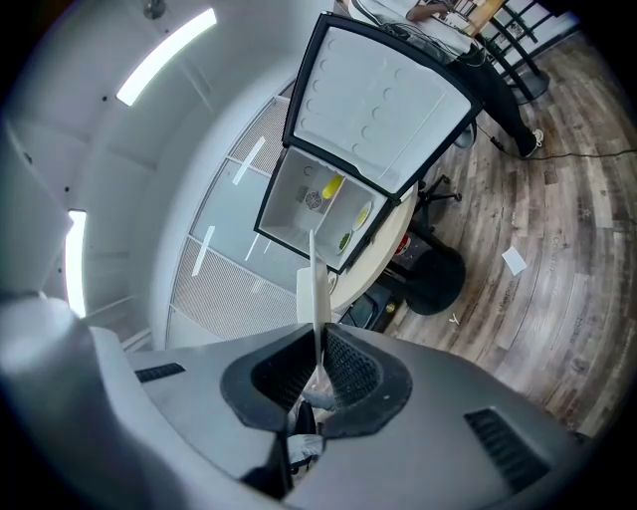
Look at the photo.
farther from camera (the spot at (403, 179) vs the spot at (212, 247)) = spot at (212, 247)
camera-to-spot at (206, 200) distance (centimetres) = 157
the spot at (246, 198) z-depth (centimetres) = 160
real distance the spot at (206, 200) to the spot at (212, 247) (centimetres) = 60
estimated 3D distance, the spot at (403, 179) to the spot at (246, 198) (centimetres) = 170
